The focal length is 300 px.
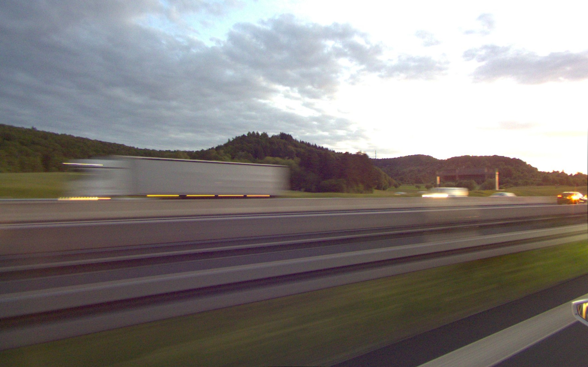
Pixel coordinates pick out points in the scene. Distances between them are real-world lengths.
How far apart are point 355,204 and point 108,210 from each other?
16.5m

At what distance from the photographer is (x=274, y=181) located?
29.5m

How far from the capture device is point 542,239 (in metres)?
5.60

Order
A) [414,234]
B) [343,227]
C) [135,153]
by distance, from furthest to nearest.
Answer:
[135,153]
[414,234]
[343,227]

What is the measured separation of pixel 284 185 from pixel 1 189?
4643cm

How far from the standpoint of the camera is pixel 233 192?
27376mm

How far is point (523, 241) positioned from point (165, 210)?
16019mm

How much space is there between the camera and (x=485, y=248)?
4.70 meters

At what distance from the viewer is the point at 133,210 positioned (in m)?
15.9

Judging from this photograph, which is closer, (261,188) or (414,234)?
(414,234)

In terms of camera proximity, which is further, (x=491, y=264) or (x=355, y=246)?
(x=355, y=246)

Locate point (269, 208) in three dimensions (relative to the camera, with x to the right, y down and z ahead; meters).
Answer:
(-1.78, 1.41, 19.81)

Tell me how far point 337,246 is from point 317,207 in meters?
15.4

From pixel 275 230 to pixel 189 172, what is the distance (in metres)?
24.1

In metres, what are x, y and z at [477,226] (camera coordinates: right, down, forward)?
(5.49, 1.19, 9.12)

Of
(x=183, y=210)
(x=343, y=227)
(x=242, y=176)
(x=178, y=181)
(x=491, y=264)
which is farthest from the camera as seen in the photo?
(x=242, y=176)

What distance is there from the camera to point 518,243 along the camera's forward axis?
515cm

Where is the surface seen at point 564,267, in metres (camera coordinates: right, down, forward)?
(5.06, 1.48, 5.68)

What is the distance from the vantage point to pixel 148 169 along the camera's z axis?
78.5ft

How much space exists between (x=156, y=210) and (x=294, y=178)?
16151 millimetres

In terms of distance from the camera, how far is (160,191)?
24237mm

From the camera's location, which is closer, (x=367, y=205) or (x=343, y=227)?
(x=343, y=227)

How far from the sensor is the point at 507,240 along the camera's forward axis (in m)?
5.00
